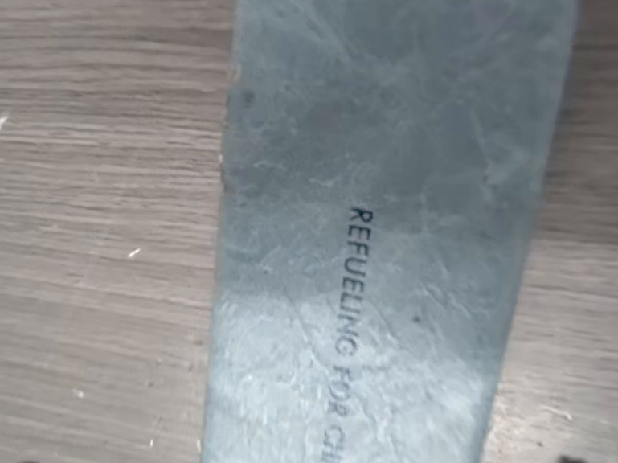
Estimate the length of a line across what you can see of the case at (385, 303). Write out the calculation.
Actual span ~ 5.7 cm
Edge pixels: (216, 283), (511, 318)
Apparent span = sqrt((511 - 216)**2 + (318 - 283)**2) = 297 px
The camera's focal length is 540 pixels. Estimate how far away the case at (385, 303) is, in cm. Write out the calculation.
Distance from the camera = focal length * actual span / apparent span = 540 * 5.7 / 297 = 10.4 cm
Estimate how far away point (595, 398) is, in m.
0.14
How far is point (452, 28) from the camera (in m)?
0.09
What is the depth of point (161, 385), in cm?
18.0
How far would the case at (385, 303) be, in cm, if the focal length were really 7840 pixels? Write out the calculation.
Distance from the camera = focal length * actual span / apparent span = 7840 * 5.7 / 297 = 150.5 cm
